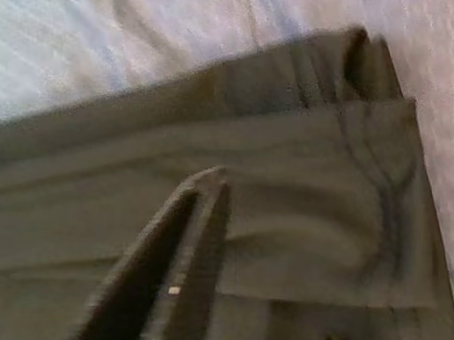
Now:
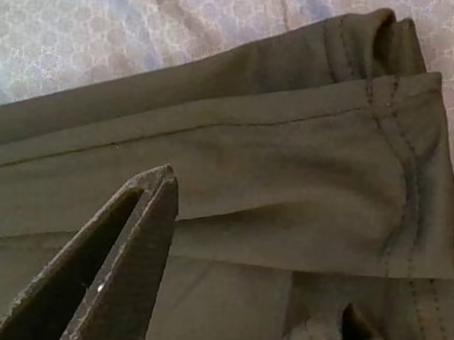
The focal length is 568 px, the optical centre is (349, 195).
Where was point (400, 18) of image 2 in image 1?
[372, 35]
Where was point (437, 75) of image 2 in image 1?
[410, 101]
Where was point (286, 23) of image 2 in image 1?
[254, 38]
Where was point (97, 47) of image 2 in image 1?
[57, 67]
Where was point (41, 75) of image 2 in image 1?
[0, 98]
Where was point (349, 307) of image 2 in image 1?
out of view
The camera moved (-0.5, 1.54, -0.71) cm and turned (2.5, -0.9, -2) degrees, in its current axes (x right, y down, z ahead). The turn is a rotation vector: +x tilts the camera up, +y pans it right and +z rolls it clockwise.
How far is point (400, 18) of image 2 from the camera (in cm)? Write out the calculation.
Match in image 1: (372, 35)
Lens distortion: small
With the camera's turn undone = (372, 35) rotated by (-2.5, 0.9, 2) degrees = (386, 62)
Shift in y = 62 - 18 = 44 px
Pixels from centre = 62 - 195 = -133 px
Depth = (focal length * move down - pixels from centre * move ahead) / shift = (568 * 1.54 - (-133) * (-0.71)) / 44 = (874.72 - 94.43) / 44 = 780.29 / 44 = 17.7 cm
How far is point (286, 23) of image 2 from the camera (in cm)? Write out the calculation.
Match in image 1: (254, 38)
Lens distortion: small
With the camera's turn undone = (254, 38) rotated by (-2.5, 0.9, 2) degrees = (269, 62)
Shift in y = 62 - 23 = 39 px
Pixels from centre = 62 - 195 = -133 px
Depth = (focal length * move down - pixels from centre * move ahead) / shift = (568 * 1.54 - (-133) * (-0.71)) / 39 = (874.72 - 94.43) / 39 = 780.29 / 39 = 20.0 cm
